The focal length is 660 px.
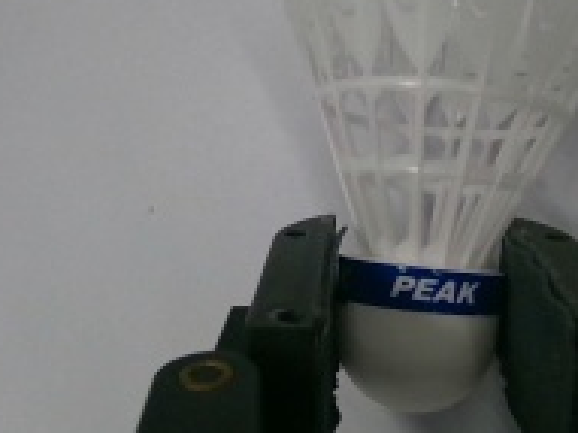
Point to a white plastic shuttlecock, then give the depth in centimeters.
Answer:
[461,52], 7.0 centimeters

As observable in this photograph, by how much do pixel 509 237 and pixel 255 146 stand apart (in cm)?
7.0

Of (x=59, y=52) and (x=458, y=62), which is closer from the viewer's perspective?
(x=458, y=62)

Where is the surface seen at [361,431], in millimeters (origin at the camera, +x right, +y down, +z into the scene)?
(13, 37, 113)

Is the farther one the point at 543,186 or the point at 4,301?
the point at 4,301

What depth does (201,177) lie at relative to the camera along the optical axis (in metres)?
0.144

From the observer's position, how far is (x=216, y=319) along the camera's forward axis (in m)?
0.132

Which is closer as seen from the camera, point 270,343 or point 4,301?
point 270,343

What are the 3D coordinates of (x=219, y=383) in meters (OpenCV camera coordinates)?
(-0.007, 0.017, 0.067)

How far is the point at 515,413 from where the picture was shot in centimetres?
8.3

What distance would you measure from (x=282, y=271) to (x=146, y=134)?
84mm

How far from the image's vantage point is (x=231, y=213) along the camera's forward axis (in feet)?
0.454

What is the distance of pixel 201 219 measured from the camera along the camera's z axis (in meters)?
0.141

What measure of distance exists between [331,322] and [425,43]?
33 millimetres

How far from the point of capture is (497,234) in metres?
0.079

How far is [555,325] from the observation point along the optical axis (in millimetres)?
69

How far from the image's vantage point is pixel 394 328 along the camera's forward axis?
7.8 centimetres

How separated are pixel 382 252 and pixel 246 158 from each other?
0.068 meters
